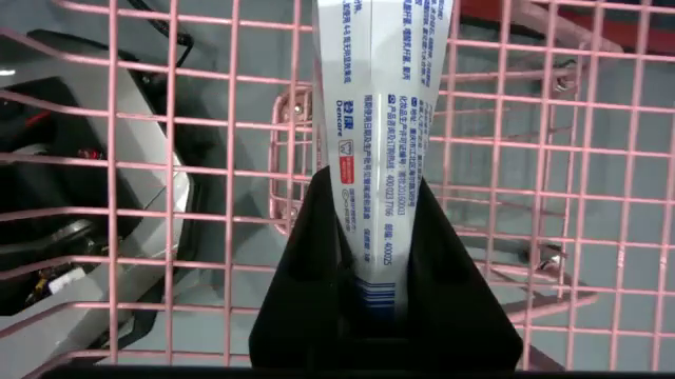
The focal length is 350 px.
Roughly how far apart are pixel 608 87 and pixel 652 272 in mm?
425

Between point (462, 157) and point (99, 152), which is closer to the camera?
point (99, 152)

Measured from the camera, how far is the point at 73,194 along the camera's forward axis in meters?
0.577

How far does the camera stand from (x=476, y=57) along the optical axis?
2.434 ft

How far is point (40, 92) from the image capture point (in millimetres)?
557

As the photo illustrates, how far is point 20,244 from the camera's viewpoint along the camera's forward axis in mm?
604

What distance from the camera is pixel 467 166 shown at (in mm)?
765

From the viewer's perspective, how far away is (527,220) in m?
0.758

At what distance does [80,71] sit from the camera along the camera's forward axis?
1.795 feet

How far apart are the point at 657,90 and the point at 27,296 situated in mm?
1336

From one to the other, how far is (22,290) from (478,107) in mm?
966

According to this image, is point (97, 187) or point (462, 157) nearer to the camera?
point (97, 187)

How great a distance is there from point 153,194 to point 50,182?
0.196 meters

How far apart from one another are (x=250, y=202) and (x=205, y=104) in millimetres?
228

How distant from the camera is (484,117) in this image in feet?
2.433

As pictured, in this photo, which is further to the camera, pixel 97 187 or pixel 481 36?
pixel 481 36

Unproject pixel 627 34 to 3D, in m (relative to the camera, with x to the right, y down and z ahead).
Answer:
(0.574, -0.305, 0.655)

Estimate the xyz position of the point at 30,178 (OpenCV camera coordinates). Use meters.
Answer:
(-0.502, -0.024, 0.589)

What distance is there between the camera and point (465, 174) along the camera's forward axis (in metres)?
0.769

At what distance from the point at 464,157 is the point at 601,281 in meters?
0.426

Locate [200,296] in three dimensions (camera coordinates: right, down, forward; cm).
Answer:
(-28.5, 23.2, 77.5)
